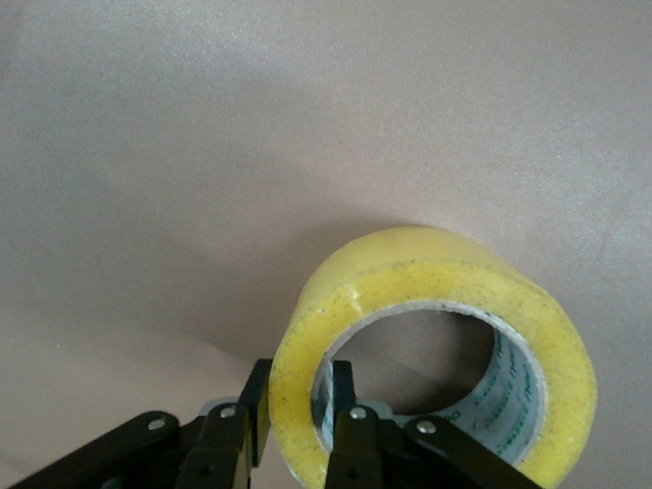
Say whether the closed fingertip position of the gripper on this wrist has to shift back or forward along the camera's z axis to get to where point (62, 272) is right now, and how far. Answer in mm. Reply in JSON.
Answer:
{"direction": "forward", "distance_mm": 20}

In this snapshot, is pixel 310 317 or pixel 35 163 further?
pixel 35 163

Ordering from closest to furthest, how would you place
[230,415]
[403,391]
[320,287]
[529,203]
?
[230,415]
[320,287]
[529,203]
[403,391]

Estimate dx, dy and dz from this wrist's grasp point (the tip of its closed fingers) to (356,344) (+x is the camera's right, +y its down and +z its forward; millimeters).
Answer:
(23, -18, 16)

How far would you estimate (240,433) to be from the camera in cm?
10.7

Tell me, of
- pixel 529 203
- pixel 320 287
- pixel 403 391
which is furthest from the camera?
pixel 403 391

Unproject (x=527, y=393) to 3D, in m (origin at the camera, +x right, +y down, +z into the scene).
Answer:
(0.071, 0.052, 0.142)

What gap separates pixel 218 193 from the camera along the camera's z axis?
16.9cm

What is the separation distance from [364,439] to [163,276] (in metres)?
0.121

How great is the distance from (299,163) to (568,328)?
0.374ft

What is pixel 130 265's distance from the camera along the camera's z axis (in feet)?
0.593

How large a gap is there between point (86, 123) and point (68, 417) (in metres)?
0.149

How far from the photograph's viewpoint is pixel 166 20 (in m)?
0.154

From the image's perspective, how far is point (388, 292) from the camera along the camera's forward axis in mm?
124

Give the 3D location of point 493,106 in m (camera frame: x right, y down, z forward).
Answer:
(0.064, -0.055, 0.152)

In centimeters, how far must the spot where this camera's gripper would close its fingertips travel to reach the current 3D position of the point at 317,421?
2.7

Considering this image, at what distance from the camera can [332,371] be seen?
160mm

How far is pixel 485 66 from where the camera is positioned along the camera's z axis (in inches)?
5.85

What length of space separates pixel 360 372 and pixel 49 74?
186 millimetres

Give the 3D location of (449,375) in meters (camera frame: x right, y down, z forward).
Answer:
(0.056, 0.058, 0.181)

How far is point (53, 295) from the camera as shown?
188 millimetres

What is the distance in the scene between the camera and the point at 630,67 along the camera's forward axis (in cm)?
14.5

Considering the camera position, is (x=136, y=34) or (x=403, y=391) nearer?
(x=136, y=34)

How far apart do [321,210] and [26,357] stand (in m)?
0.168

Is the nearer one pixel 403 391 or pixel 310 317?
pixel 310 317

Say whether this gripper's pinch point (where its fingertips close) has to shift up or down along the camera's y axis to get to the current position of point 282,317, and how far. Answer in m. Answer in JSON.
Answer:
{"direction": "up", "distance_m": 0.031}

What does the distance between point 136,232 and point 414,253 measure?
0.124 m
